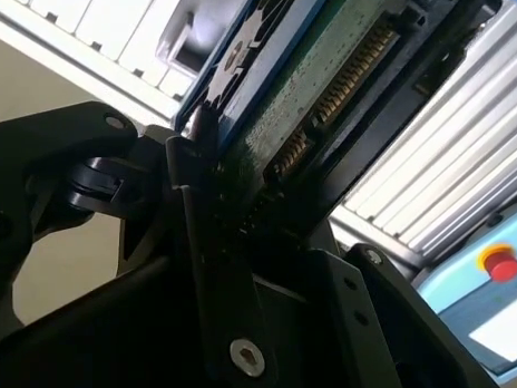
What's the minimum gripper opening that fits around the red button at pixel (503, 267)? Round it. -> 0.03 m
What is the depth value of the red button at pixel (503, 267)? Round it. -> 0.42 m
